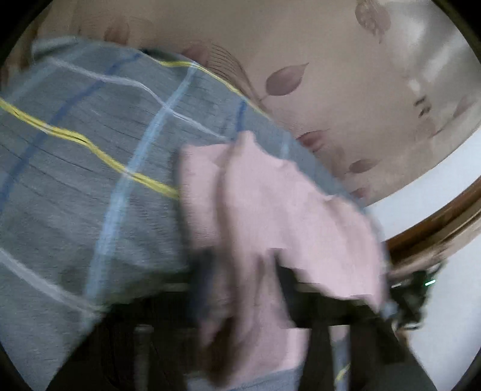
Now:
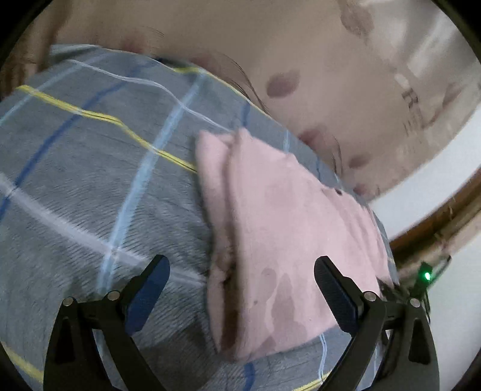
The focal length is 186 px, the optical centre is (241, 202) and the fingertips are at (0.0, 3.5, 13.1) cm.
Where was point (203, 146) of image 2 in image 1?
[190, 161]
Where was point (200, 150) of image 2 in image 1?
[185, 168]
